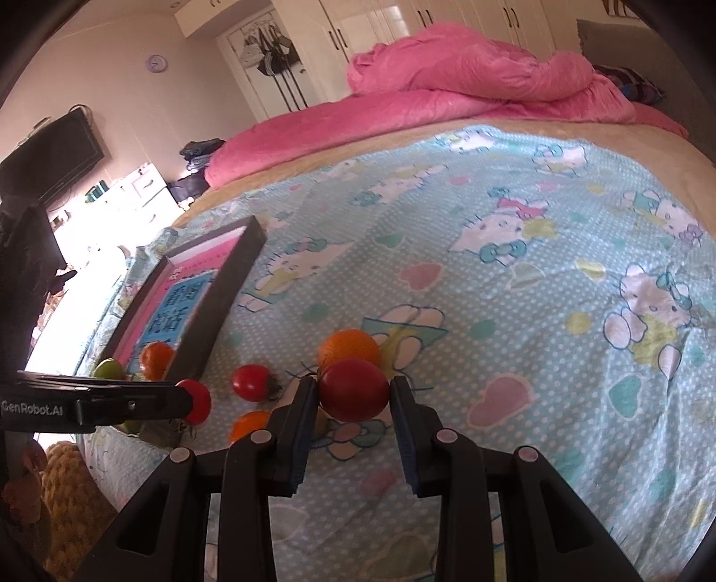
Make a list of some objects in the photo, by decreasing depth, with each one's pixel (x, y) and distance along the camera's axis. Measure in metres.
- shallow rectangular box: [185, 302], 0.310 m
- orange fruit: [155, 357], 0.206 m
- orange fruit: [353, 344], 0.162 m
- orange fruit: [251, 421], 0.148 m

